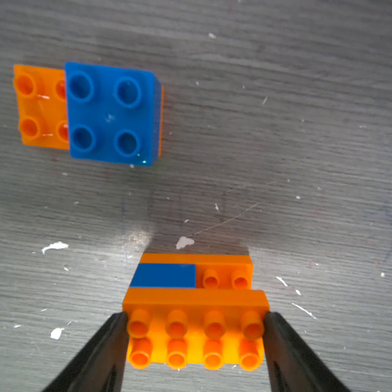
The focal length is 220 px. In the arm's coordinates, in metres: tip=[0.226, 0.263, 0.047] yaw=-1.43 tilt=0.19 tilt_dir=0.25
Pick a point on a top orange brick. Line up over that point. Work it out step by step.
Top orange brick: pixel (196, 343)
Where the gripper would land: (205, 322)
Error right in the image ≈ -0.003 m
Error up in the image ≈ -0.006 m
Image right, in the arm's axes = (cos(yaw), sin(yaw)) = (cos(-1.43), sin(-1.43)) = (0.140, -0.990)
Image up, in the arm's axes = (-sin(yaw), cos(yaw)) = (0.990, 0.140)
Move = error right × image right + error up × image up = -0.003 × (0.140, -0.990) + (-0.006) × (0.990, 0.140) = (-0.006, 0.002) m
New position = tip + move = (0.226, 0.263) + (-0.006, 0.002) = (0.220, 0.265) m
Length of the move = √((-0.006)² + 0.002²) = 0.006 m
Lined up already (within 0.02 m)? 0.006 < 0.02, so yes
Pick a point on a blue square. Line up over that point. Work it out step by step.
Blue square: pixel (109, 111)
Where the gripper would land: (205, 322)
Error right in the image ≈ -0.035 m
Error up in the image ≈ 0.080 m
Image right, in the arm's axes = (cos(yaw), sin(yaw)) = (cos(-1.43), sin(-1.43)) = (0.140, -0.990)
Image up, in the arm's axes = (-sin(yaw), cos(yaw)) = (0.990, 0.140)
Move = error right × image right + error up × image up = -0.035 × (0.140, -0.990) + 0.080 × (0.990, 0.140) = (0.074, 0.046) m
New position = tip + move = (0.226, 0.263) + (0.074, 0.046) = (0.300, 0.309) m
Length of the move = √(0.074² + 0.046²) = 0.087 m
Lined up already (within 0.02 m)? 0.087 ≥ 0.02, so no
